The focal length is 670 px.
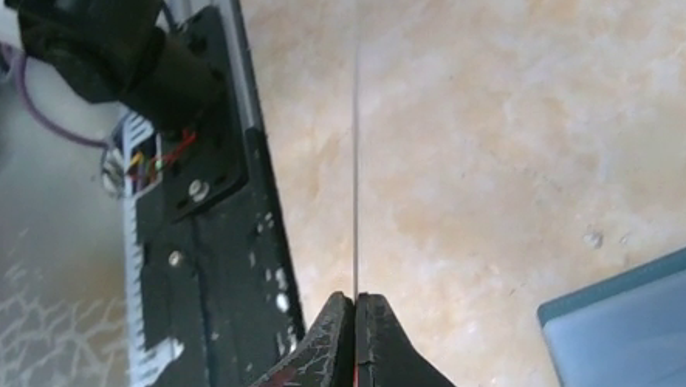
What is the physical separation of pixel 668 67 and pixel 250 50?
1.056 feet

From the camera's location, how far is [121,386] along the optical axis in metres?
0.44

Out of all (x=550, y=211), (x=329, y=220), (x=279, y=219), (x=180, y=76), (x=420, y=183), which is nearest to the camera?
(x=550, y=211)

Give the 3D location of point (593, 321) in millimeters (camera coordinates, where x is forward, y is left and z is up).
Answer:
(273, -105, -54)

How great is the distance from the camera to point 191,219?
477mm

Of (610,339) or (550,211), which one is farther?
(550,211)

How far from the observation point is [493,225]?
34.6cm

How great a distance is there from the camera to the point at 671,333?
25.6cm

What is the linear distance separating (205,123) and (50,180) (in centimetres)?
19.1

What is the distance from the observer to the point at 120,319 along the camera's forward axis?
47.1 centimetres

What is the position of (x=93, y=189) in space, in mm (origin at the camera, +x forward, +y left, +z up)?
(563, 205, 3)

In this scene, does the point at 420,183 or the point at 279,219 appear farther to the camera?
the point at 279,219

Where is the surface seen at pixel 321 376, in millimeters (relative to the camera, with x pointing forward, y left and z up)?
(94, 3, -26)

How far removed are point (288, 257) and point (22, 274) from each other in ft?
0.90

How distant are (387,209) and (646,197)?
0.469 ft

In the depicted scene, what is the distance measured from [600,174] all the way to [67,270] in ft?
1.33

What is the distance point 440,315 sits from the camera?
0.34 meters

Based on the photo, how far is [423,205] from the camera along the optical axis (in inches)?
14.87

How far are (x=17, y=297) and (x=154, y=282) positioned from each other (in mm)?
161

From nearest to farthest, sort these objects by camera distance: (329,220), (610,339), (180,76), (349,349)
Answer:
1. (349,349)
2. (610,339)
3. (329,220)
4. (180,76)

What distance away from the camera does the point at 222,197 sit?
46.9 centimetres

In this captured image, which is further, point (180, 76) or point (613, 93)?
point (180, 76)

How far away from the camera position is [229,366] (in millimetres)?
398
